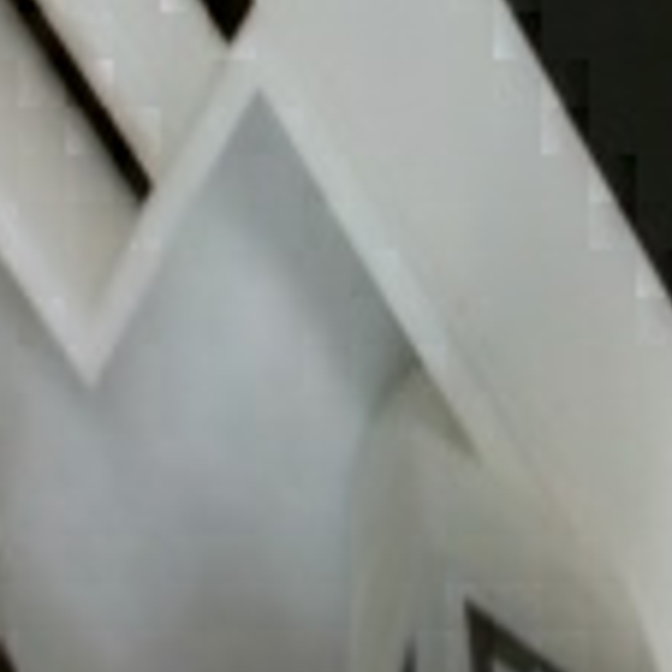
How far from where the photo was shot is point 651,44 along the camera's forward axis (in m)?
0.14

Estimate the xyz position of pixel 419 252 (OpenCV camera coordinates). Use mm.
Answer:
(11, -6, 118)

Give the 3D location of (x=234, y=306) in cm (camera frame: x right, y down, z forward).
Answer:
(-1.6, -0.3, 14.8)

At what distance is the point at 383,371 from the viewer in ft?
0.49

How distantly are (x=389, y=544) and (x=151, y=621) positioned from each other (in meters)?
0.05

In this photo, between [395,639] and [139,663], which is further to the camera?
[139,663]

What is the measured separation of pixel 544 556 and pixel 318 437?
44 millimetres

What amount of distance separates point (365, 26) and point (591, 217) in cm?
3.1

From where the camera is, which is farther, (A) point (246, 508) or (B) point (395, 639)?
(A) point (246, 508)

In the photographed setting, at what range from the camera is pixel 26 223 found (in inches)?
4.73

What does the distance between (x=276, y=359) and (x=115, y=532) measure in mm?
31

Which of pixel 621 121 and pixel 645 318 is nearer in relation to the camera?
pixel 645 318

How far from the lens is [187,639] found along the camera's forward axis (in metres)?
0.16

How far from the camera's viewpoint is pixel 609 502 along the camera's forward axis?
123 millimetres

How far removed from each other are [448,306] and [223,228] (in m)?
0.04

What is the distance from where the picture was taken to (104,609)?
0.16 metres

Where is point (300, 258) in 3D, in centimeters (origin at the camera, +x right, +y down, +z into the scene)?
(-0.6, -0.7, 14.6)

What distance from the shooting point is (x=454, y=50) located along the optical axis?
11.3cm

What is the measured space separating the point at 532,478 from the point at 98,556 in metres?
0.07

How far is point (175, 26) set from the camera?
0.408 feet

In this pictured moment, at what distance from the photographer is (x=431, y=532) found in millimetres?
111
